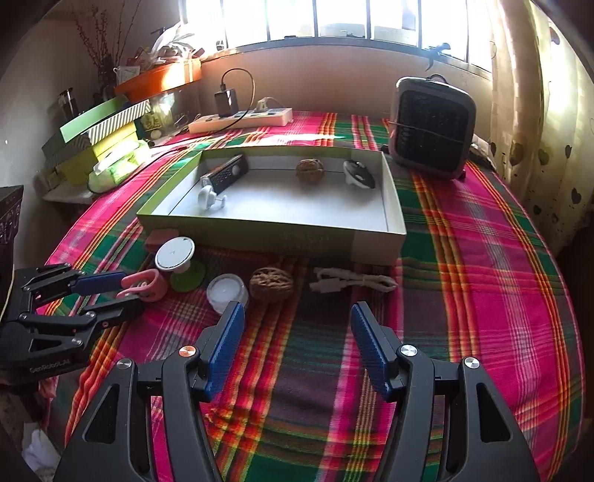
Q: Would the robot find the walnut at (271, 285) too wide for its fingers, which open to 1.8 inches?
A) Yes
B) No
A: B)
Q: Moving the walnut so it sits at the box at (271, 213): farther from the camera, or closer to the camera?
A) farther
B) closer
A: A)
